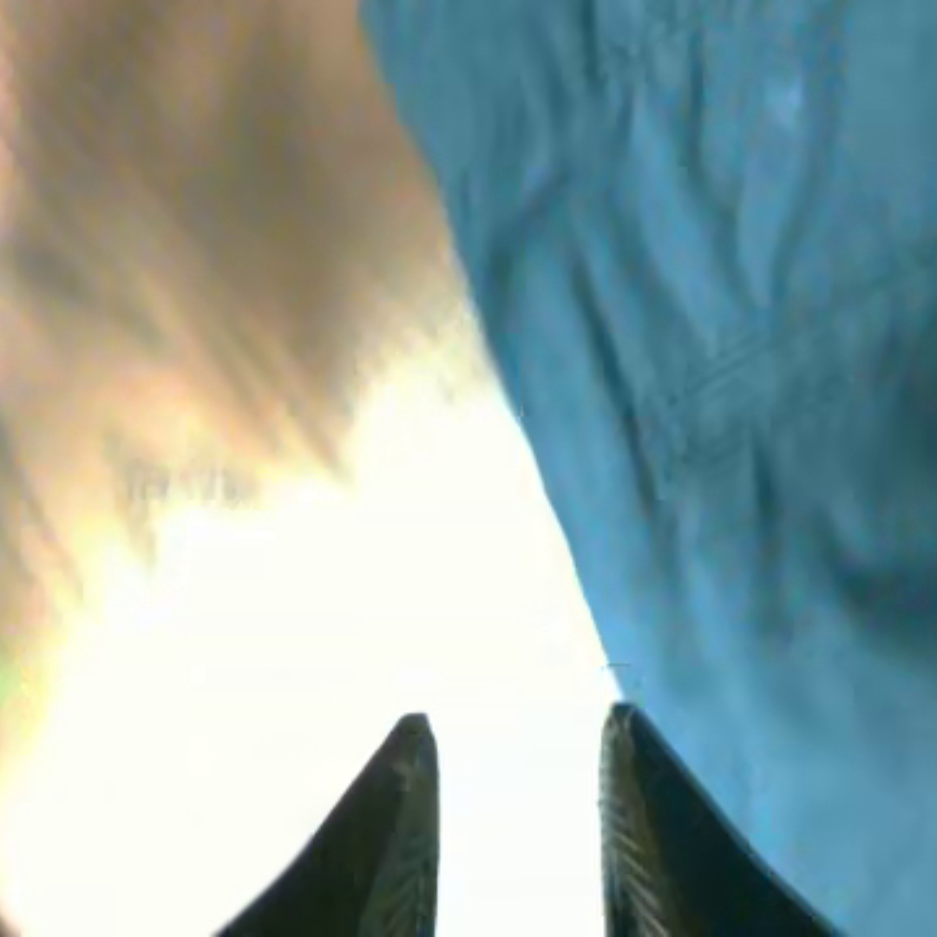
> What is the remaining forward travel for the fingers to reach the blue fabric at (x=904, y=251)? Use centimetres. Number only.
7.9
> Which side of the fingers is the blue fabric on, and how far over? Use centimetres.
right: 6.9
